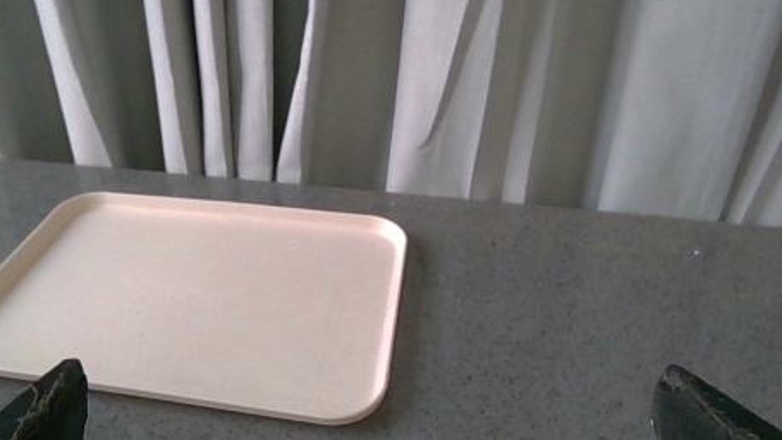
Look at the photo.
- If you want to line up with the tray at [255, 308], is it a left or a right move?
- left
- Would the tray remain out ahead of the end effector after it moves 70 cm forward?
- no
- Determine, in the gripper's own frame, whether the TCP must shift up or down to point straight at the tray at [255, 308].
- down
